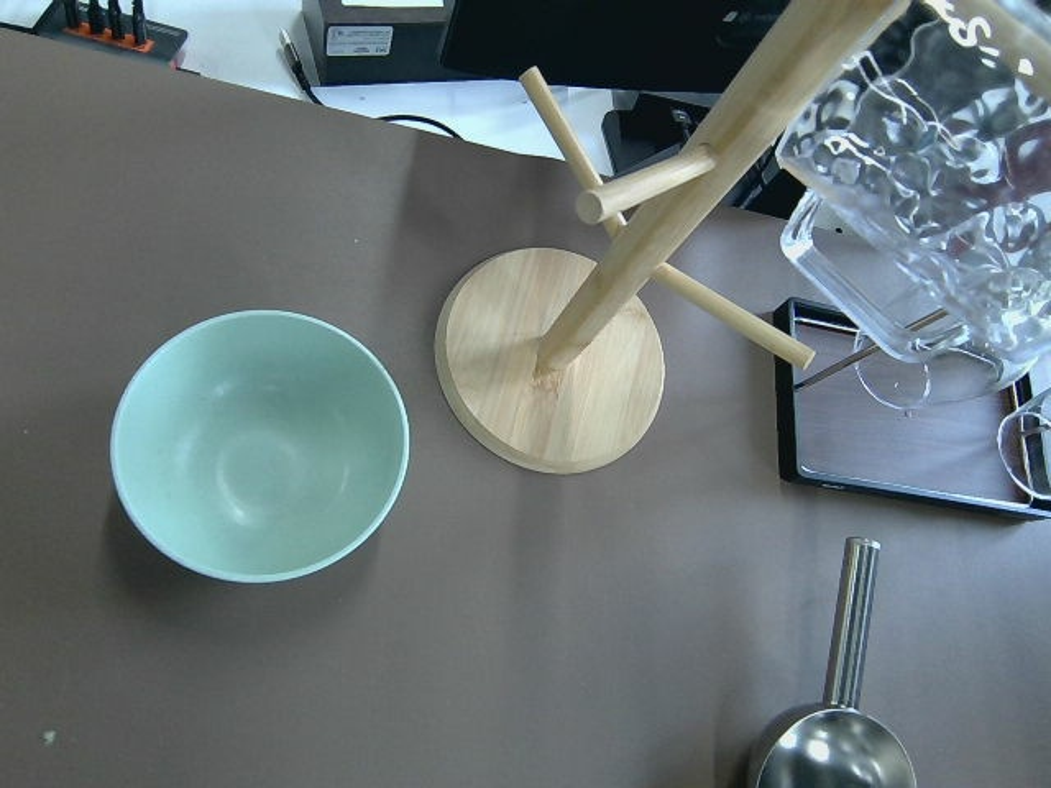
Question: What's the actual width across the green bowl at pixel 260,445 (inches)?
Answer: Maybe 5.2 in.

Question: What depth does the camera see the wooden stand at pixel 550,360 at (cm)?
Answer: Maybe 45.4 cm.

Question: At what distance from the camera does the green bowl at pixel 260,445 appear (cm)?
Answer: I'd estimate 40.1 cm.

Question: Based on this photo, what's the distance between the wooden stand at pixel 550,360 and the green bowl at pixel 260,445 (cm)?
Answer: Just about 17.1 cm.

